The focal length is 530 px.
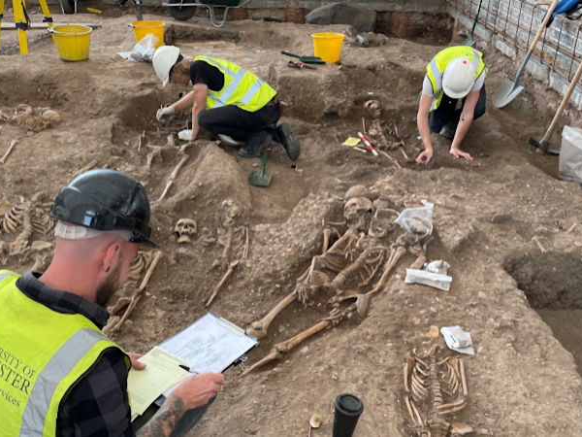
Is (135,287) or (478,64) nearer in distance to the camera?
(135,287)

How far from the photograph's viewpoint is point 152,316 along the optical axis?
12.2 ft

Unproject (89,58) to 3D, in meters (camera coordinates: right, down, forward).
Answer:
(-3.10, -2.45, 8.13)

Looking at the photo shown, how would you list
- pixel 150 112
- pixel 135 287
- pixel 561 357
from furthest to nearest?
pixel 150 112
pixel 135 287
pixel 561 357

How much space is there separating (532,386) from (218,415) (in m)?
1.70

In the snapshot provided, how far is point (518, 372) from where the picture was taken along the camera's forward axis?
2.99m

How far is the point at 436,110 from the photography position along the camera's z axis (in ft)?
20.5

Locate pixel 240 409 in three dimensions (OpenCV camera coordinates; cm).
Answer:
(-27, 102, 285)

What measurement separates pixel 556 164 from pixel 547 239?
2.22 metres

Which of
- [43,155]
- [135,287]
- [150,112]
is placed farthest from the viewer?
[150,112]

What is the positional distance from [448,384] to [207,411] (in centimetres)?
133

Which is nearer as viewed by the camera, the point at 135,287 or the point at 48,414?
the point at 48,414

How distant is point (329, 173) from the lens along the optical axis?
5645 millimetres

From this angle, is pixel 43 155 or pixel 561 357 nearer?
pixel 561 357

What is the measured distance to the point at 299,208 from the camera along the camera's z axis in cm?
468

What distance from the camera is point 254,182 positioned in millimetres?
5361

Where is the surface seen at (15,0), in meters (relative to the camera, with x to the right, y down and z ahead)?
(-4.07, -3.21, 7.77)

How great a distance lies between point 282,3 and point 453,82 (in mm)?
7075

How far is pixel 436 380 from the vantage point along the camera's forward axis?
2.91 metres

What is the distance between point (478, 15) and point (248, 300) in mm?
7756

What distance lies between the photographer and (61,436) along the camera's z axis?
169 cm

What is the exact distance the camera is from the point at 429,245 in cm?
398

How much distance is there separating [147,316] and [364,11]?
937 cm
